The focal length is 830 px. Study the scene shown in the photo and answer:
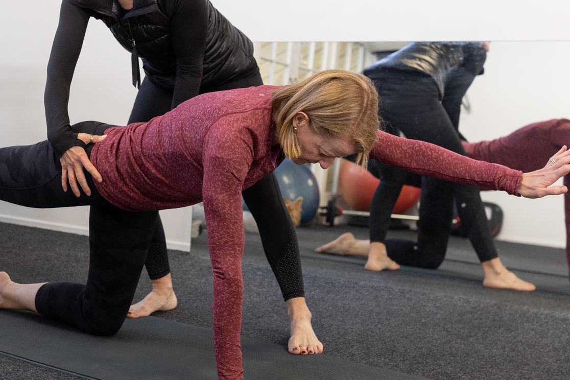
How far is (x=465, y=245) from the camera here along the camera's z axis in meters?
3.26

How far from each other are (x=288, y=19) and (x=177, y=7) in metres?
1.38

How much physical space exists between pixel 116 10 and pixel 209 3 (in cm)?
27

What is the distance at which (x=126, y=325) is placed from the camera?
2.50 meters

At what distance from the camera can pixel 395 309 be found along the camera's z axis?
9.72ft

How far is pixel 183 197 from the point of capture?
2.00 m

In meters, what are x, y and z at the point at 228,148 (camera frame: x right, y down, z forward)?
(-0.12, -0.09, 1.73)

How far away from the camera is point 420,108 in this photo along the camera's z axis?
3.31 metres

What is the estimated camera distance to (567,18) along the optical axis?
3.00 m

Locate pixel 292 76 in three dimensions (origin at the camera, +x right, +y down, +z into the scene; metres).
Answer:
(0.03, -0.47, 3.47)

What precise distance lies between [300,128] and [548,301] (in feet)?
5.59

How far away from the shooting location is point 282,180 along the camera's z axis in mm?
3565

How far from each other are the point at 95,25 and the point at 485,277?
6.92ft

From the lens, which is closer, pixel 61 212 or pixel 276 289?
pixel 276 289

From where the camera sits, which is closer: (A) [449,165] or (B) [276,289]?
(A) [449,165]

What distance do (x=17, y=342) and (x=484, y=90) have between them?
1913 millimetres

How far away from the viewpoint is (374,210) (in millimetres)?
3408

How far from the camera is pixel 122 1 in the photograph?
2140 millimetres

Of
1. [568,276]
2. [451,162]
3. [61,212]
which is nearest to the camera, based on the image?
[451,162]

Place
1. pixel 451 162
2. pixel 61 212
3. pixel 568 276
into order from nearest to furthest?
pixel 451 162
pixel 568 276
pixel 61 212

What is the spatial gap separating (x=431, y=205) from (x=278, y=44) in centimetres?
91

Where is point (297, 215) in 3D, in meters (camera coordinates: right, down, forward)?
(0.05, 0.11, 3.55)

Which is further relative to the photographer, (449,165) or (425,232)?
(425,232)
